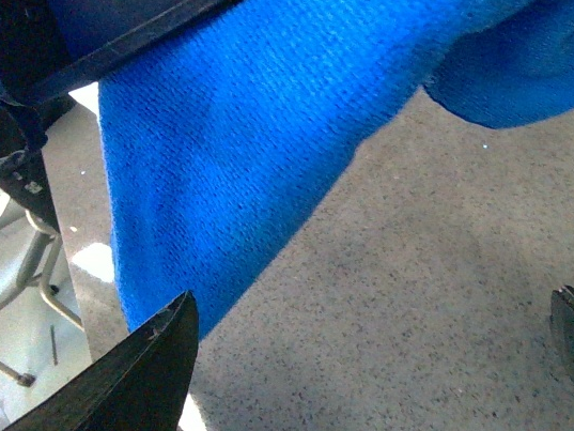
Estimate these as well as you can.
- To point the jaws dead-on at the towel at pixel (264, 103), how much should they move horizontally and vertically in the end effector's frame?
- 0.026 m left, 0.035 m up.
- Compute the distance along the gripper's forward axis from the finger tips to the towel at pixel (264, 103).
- Approximately 0.041 m.
